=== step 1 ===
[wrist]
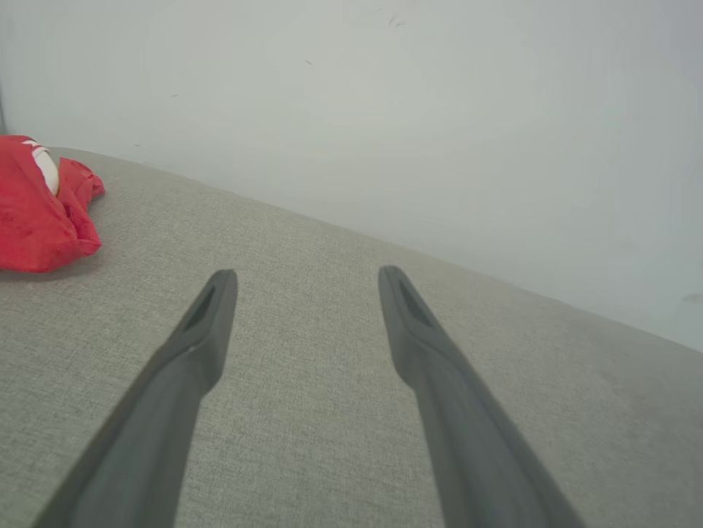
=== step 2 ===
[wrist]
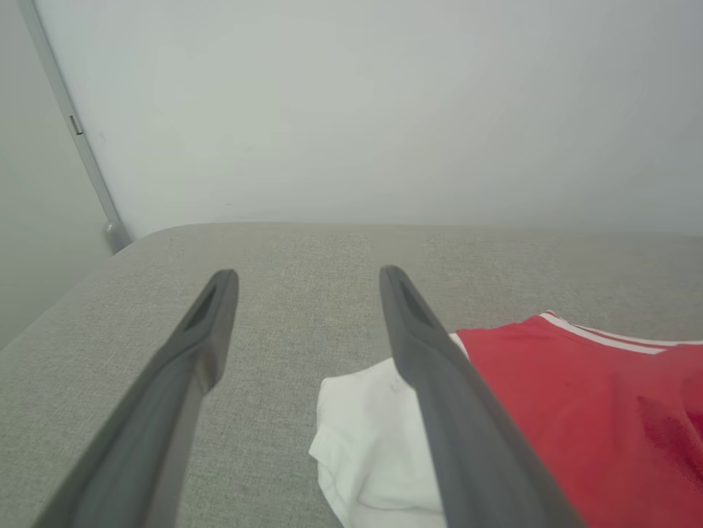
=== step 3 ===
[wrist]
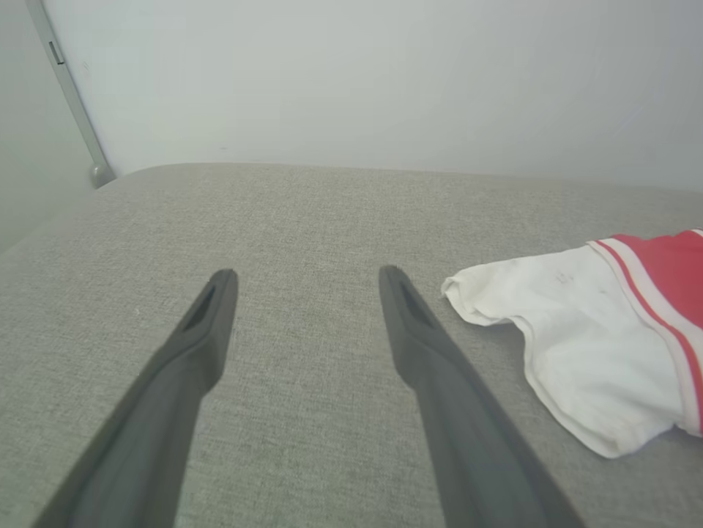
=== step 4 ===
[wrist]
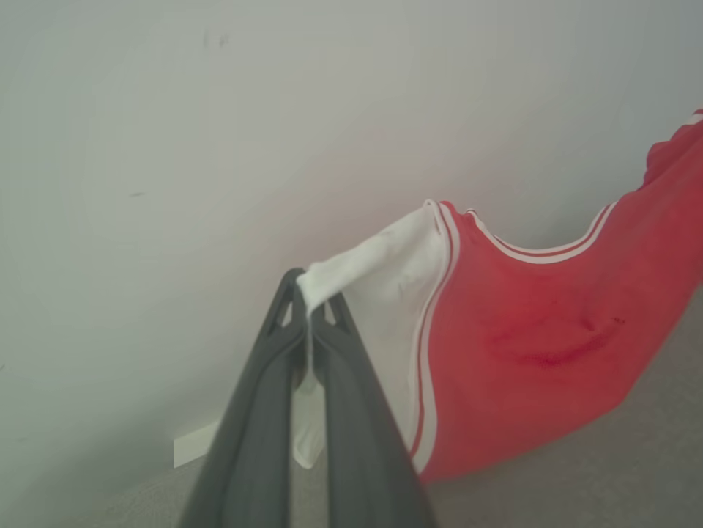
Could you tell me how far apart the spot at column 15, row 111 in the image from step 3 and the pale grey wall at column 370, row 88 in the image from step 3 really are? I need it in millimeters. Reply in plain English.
Roughly 568mm in a straight line.
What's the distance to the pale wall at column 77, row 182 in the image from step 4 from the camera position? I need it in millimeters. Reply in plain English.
Its depth is about 280mm.
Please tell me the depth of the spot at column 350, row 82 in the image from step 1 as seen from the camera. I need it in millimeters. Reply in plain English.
Roughly 561mm from the viewpoint.
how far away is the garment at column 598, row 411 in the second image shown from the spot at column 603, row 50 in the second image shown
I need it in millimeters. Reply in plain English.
approx 518mm
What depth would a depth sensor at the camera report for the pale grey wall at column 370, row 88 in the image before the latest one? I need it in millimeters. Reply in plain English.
I'd estimate 534mm.
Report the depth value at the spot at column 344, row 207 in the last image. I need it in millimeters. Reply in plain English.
I'd say 368mm.
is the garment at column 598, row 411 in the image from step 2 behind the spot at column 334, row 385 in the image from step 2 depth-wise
No
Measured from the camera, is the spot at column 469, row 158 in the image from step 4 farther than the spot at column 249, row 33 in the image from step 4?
Yes
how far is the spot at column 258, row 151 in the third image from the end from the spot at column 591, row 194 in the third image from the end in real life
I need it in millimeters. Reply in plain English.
I get 568mm.
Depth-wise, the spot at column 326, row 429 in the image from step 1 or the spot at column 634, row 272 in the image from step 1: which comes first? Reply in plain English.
Closer: the spot at column 326, row 429 in the image from step 1
